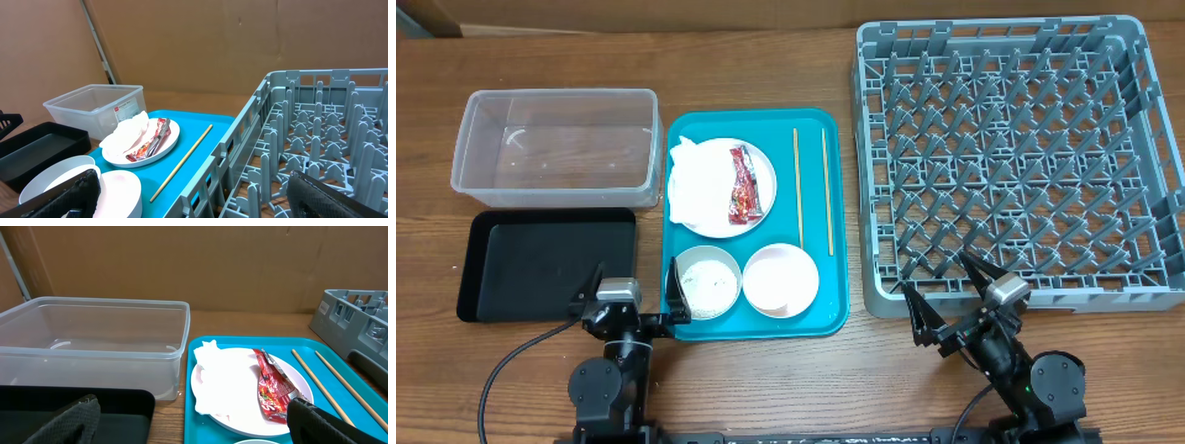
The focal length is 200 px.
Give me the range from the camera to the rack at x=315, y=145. Roughly 12.8 inches.
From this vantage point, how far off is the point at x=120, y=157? It's about 17.3 inches away.
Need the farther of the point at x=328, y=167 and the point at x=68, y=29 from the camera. The point at x=68, y=29 is the more distant one.
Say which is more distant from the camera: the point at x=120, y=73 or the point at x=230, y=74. The point at x=120, y=73 is farther.
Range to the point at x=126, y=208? I'd say 11.3 inches.
